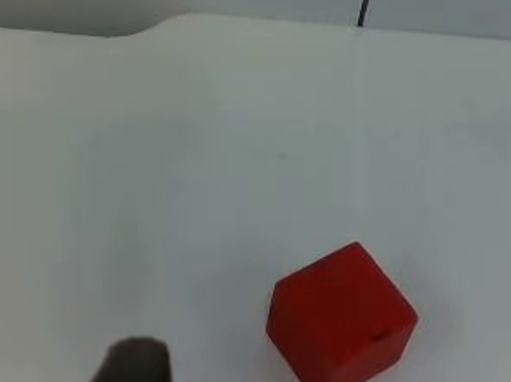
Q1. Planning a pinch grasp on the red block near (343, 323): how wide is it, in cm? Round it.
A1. 7 centimetres

